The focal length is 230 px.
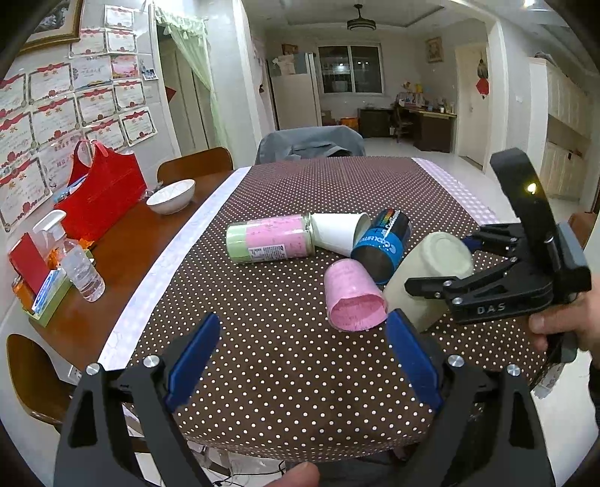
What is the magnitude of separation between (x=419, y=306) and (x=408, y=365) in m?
0.131

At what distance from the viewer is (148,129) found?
3.382 feet

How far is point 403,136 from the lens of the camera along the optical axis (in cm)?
398.5

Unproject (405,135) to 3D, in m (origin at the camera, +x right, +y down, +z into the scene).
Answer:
(2.115, -2.376, 3.943)

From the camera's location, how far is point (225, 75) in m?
1.749

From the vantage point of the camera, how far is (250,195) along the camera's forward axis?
23.53 inches

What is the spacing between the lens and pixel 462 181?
7.506 ft

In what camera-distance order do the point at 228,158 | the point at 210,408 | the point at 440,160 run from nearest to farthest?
the point at 210,408 → the point at 228,158 → the point at 440,160

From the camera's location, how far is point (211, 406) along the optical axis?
0.628ft

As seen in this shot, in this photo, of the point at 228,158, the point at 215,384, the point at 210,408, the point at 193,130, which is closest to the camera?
the point at 210,408

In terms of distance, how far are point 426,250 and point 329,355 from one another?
148 mm

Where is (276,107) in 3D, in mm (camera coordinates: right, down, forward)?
(-403, -2378, 3267)

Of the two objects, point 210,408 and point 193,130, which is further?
point 193,130

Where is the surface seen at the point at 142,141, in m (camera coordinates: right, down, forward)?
(-0.930, -0.643, 1.005)

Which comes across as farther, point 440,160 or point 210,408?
point 440,160

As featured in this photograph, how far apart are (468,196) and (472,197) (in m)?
0.012

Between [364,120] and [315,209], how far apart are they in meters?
4.494

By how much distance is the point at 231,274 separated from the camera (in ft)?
1.174

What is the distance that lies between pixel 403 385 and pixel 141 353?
333 mm

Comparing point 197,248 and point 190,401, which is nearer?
point 190,401

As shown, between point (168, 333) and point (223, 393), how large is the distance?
12.8cm

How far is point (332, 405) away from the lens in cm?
18.6

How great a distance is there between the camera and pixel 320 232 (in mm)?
346
